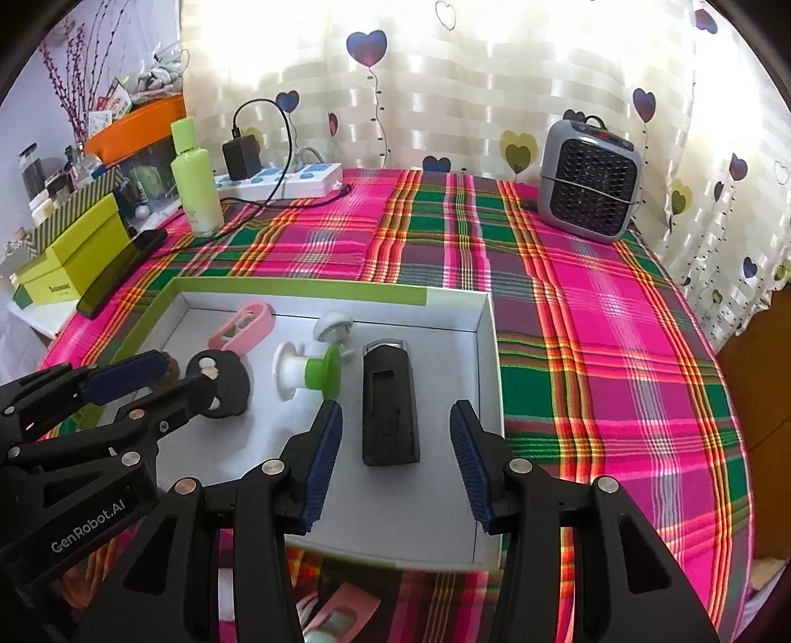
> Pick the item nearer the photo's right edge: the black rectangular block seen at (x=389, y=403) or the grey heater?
the grey heater
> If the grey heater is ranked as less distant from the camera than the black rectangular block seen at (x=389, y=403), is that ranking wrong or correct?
wrong
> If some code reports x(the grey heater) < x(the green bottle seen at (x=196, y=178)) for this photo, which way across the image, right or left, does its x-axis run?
left
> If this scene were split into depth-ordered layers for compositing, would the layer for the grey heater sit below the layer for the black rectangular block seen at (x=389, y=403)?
yes
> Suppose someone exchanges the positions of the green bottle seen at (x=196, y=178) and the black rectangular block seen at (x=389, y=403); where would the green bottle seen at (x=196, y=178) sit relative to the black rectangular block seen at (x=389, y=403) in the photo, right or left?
right
